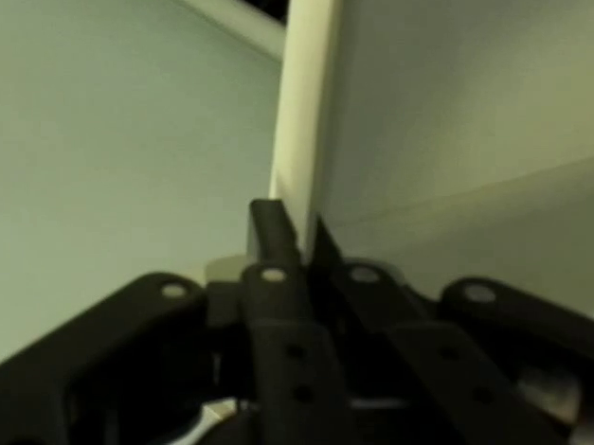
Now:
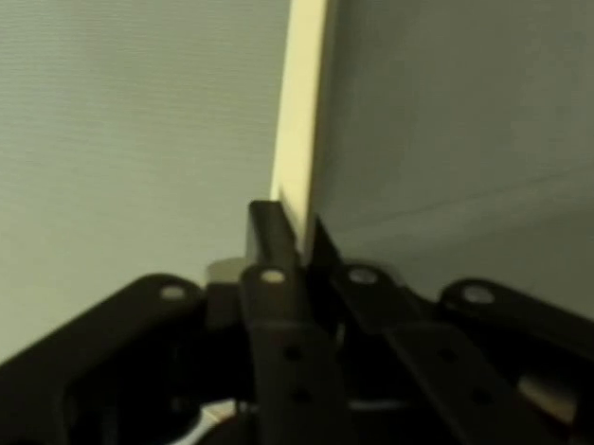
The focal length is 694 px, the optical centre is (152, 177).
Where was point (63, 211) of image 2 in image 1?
out of view
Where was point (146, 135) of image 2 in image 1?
[15, 302]
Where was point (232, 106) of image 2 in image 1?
[100, 243]
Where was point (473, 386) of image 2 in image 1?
on the gripper
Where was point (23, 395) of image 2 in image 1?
on the gripper
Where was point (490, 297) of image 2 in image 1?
on the gripper
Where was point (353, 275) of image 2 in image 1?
on the gripper
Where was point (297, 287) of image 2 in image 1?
on the gripper
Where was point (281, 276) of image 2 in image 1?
on the gripper
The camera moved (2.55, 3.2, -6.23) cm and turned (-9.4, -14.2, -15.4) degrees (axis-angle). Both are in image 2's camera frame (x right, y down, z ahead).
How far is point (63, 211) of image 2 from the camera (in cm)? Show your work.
Same point in image 1: out of view, so can't triangulate
Depth ≈ 63.0 cm
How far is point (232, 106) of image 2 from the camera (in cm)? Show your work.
Same point in image 1: (100, 243)
Lens distortion: small
Corrected for the turn = (100, 243) rotated by (9.4, 14.2, 15.4) degrees = (271, 137)
Parallax in x = 271 - 232 = 39 px
Pixels from centre = 271 - 152 = 119 px
Depth = (focal length × move right - pixels from centre × move ahead) / parallax = (694 × 2.55 - 119 × (-6.23)) / 39 = (1769.7 - (-741.37)) / 39 = 2511.07 / 39 = 64.4 cm
